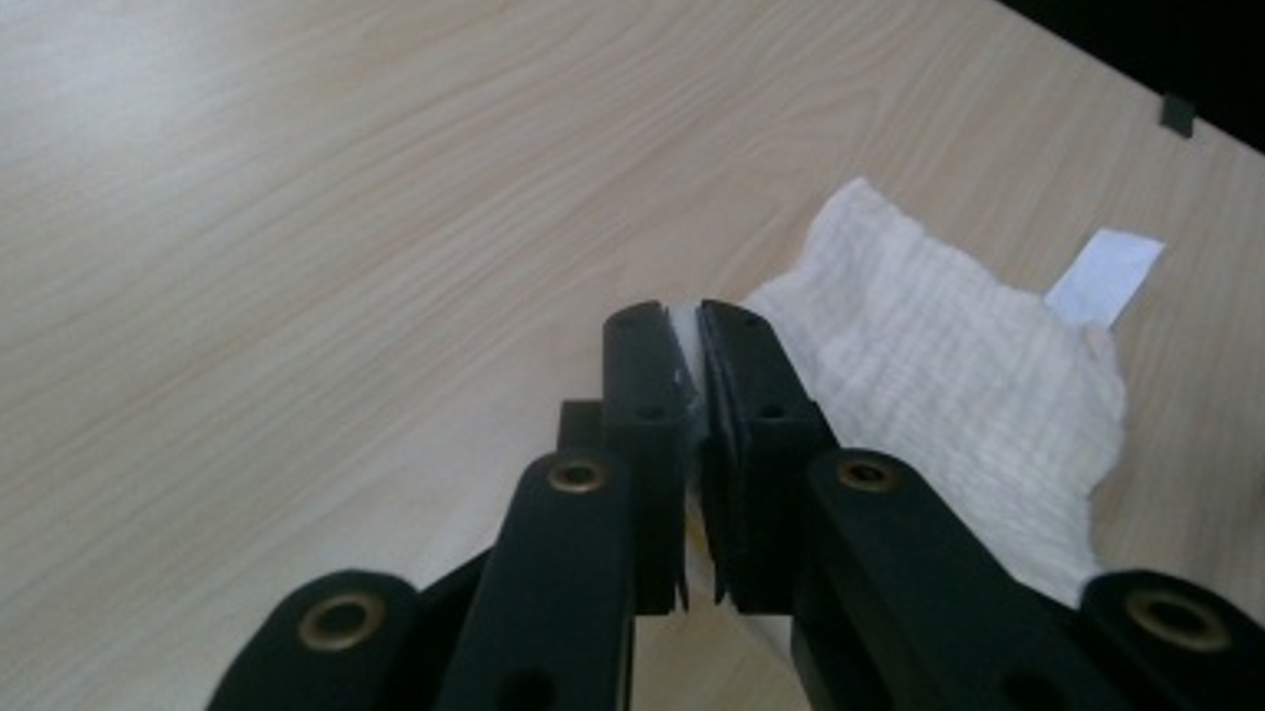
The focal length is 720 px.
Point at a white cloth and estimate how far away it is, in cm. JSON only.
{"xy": [953, 383], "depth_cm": 27.3}
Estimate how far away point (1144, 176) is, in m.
0.409
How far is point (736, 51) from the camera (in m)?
0.384
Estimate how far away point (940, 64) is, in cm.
42.8
